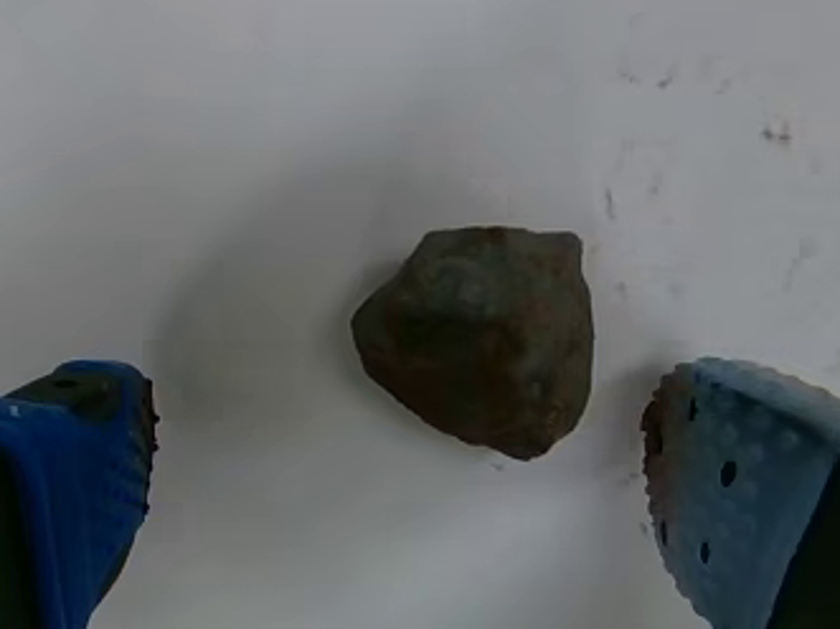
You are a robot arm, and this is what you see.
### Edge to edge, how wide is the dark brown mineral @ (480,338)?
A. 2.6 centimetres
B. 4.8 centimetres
A.

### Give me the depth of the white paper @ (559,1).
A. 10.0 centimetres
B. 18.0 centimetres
A.

